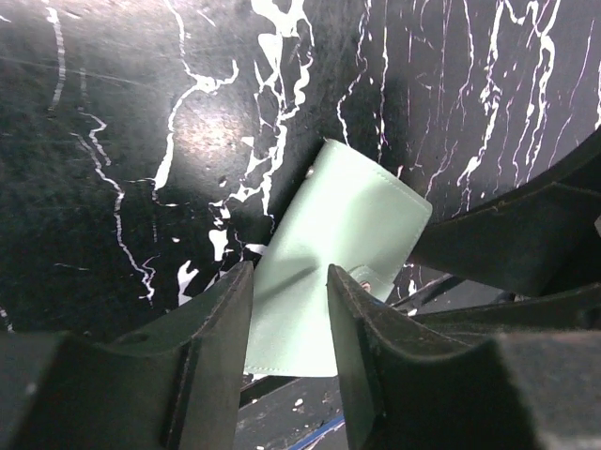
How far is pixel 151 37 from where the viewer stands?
0.109 meters

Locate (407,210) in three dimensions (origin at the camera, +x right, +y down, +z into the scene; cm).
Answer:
(5.5, -0.8, 17.7)

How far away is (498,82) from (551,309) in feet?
0.471

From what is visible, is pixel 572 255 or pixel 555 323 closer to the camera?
pixel 555 323

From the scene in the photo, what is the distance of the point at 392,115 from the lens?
6.73 inches

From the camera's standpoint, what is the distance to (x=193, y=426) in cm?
6.6

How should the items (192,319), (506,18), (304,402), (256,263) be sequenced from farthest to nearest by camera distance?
1. (304,402)
2. (506,18)
3. (256,263)
4. (192,319)

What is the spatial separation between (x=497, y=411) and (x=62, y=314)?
137mm

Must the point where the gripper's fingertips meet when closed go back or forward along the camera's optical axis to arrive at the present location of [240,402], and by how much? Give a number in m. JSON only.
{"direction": "forward", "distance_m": 0.052}

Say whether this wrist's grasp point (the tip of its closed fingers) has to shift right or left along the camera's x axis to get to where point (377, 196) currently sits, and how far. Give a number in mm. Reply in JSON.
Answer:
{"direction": "right", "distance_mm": 39}

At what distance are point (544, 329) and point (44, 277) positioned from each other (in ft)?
0.520

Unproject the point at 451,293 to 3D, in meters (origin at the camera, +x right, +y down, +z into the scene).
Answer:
(0.120, 0.050, 0.278)

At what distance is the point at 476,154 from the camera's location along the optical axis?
218 millimetres

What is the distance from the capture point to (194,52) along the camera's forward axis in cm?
11.6

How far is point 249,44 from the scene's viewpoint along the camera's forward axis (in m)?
0.124

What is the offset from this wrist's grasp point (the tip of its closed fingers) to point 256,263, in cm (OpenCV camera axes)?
(-1.4, -0.2, 1.4)

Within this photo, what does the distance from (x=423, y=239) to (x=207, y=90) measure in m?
0.136

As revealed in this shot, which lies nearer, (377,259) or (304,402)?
(377,259)

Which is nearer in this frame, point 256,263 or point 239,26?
point 239,26

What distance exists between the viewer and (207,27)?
11.5 centimetres

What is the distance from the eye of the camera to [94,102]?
0.352 ft

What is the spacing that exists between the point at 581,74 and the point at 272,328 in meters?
0.266

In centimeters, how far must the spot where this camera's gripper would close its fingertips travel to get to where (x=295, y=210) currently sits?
2.6

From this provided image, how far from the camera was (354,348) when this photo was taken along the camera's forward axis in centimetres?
8.3

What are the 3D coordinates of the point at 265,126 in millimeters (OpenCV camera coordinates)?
(-11, -39, 139)

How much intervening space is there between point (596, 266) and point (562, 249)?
0.066 ft

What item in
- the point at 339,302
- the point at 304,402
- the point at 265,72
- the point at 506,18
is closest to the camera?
the point at 339,302
